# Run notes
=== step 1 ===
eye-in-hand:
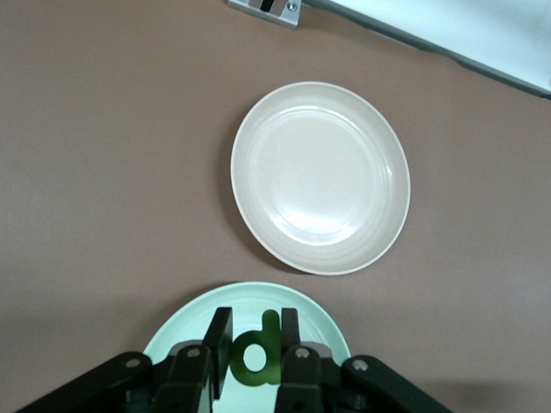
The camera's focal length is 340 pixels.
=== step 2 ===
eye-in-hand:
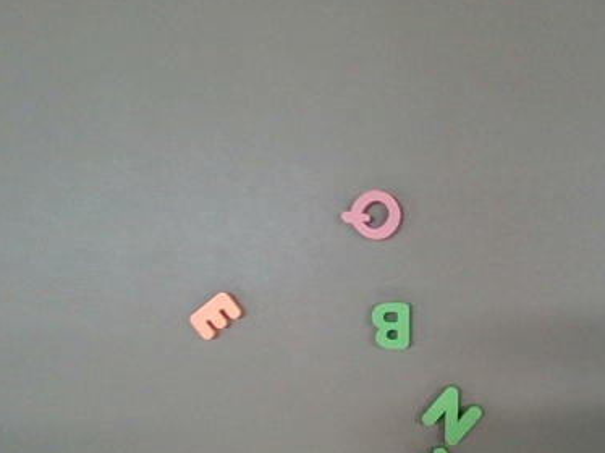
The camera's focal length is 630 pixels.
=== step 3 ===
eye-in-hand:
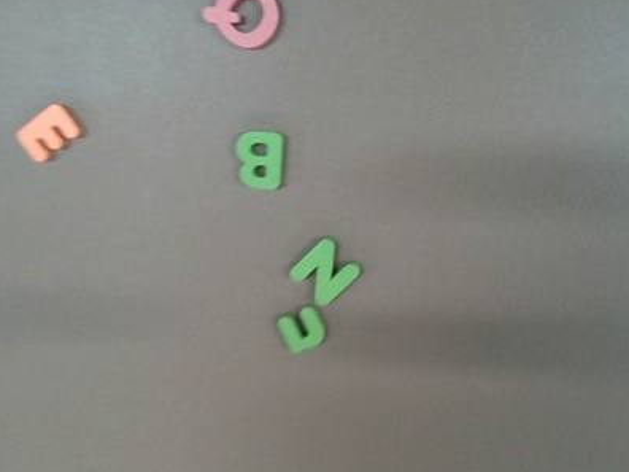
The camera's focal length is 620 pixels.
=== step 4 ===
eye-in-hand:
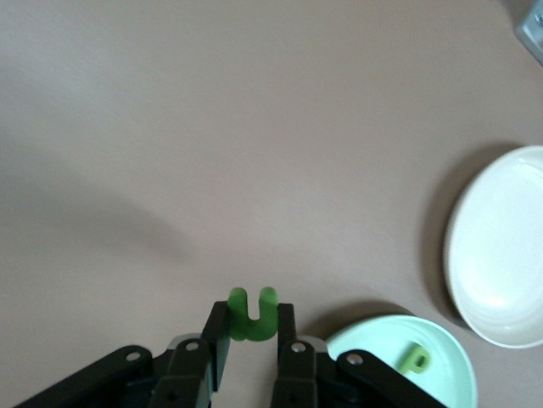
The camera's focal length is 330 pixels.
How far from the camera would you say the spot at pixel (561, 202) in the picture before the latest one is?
Close to 349 mm.

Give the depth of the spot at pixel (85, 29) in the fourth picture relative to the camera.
The camera is 225 mm from the spot at pixel (85, 29) in the fourth picture.

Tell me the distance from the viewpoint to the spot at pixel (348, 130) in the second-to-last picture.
About 347 mm from the camera.

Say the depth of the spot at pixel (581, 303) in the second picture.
The spot at pixel (581, 303) in the second picture sits about 400 mm away.

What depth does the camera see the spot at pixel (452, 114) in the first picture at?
It's roughly 440 mm from the lens.

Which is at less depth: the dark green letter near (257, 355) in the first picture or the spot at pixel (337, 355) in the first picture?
The dark green letter near (257, 355) in the first picture is the nearer one.

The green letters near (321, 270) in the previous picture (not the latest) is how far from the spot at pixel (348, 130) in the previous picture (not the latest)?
They're about 80 mm apart.

